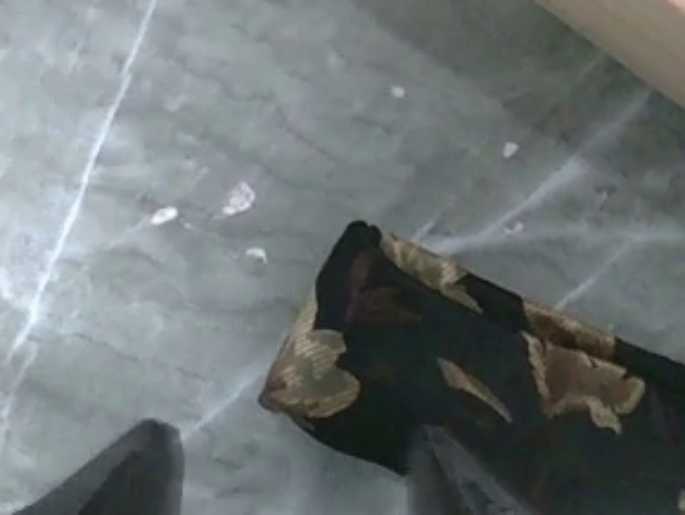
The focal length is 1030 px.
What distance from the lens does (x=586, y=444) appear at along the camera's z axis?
7.02 inches

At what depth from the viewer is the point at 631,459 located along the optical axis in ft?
0.595

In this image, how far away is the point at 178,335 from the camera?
0.602 feet

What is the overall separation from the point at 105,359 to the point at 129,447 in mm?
58

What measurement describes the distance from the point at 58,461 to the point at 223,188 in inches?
2.32

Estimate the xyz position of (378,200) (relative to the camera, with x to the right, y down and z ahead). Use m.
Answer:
(0.006, -0.010, 0.183)

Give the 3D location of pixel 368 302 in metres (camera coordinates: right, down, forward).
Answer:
(0.004, 0.008, 0.171)

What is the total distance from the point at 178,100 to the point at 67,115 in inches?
0.73

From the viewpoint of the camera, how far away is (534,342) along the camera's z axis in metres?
0.175

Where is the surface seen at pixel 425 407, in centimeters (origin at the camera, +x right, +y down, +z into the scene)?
(1.4, 2.5, 17.2)

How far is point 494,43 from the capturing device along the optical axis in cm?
18.0

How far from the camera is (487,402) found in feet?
0.568

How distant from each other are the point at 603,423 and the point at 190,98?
90mm

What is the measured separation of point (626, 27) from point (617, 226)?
0.154 ft

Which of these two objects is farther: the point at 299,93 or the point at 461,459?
the point at 299,93

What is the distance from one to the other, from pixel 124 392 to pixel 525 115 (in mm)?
87

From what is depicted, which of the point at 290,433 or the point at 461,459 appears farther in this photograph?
the point at 290,433

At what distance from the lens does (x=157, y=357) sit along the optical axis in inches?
7.23

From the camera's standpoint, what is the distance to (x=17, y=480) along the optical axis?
185 mm

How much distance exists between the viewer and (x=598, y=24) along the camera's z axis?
0.167 m
